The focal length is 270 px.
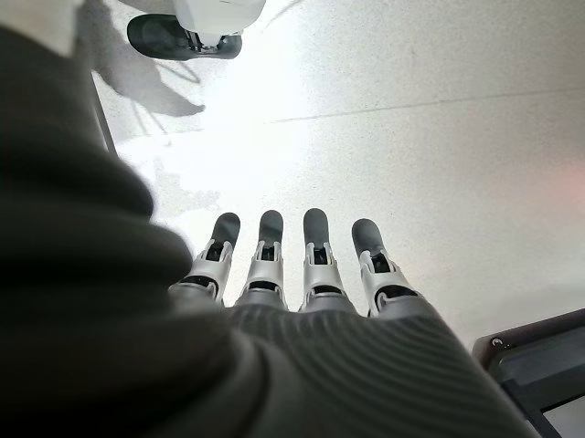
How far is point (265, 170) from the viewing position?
56.0cm

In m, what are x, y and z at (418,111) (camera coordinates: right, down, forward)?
(0.313, -0.231, 0.570)

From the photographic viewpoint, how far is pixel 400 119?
57.0 centimetres

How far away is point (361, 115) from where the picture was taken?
0.554m

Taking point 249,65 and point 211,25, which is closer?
point 211,25

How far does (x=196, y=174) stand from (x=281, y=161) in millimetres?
173

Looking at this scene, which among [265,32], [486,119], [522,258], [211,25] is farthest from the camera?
[522,258]

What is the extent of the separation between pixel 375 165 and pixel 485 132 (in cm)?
26.7

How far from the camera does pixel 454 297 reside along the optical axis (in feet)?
2.559

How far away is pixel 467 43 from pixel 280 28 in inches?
15.12

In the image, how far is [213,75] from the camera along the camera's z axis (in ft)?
1.572

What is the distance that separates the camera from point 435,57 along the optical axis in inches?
21.16

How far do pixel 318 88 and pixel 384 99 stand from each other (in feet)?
0.463

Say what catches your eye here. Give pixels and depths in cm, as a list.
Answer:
- pale floor [439,137]: 59.6 cm

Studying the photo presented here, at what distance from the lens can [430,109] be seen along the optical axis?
57.3 cm

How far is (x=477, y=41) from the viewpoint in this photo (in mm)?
539

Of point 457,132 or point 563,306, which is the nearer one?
point 457,132

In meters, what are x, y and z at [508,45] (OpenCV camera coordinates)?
(0.497, -0.367, 0.549)
